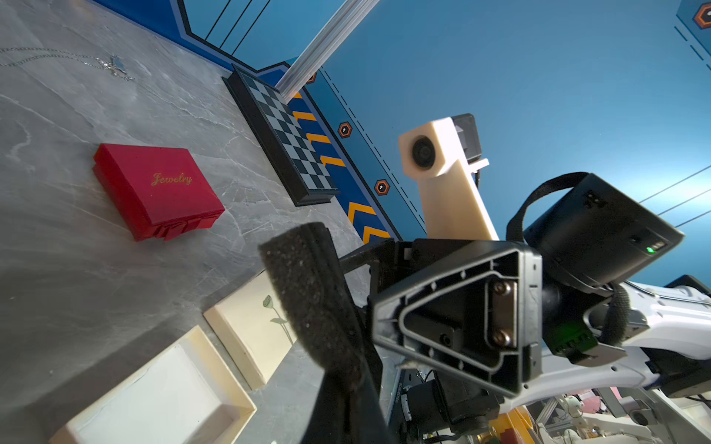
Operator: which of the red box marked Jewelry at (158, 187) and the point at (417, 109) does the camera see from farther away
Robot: the point at (417, 109)
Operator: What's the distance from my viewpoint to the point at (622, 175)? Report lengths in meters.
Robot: 0.529 meters
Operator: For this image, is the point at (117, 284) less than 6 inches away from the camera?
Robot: nope
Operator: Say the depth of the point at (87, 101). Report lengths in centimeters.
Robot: 27.3 centimeters
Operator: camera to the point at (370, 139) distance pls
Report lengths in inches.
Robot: 28.2 inches
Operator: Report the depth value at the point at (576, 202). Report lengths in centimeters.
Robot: 16.8 centimeters
